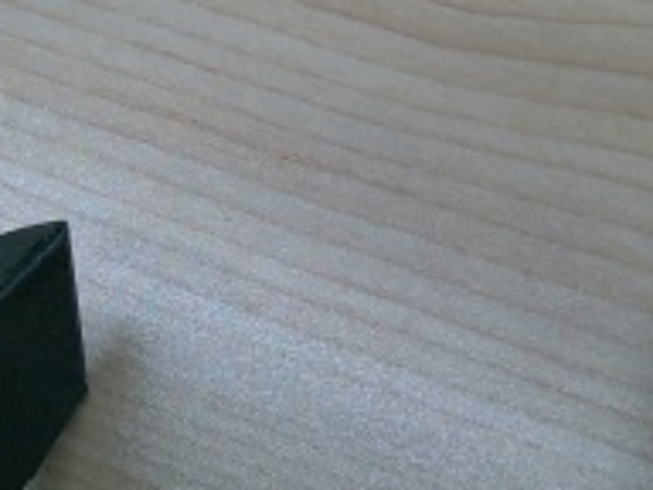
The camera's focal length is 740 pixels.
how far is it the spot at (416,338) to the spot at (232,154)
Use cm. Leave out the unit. 4.0
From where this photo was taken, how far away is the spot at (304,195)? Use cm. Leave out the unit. 11.1
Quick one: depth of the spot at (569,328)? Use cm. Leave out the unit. 10.1
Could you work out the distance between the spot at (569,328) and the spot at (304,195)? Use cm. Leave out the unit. 4.2
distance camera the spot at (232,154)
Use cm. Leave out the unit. 11.4
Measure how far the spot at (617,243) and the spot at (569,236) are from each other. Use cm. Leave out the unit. 0.7
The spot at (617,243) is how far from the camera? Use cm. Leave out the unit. 10.6
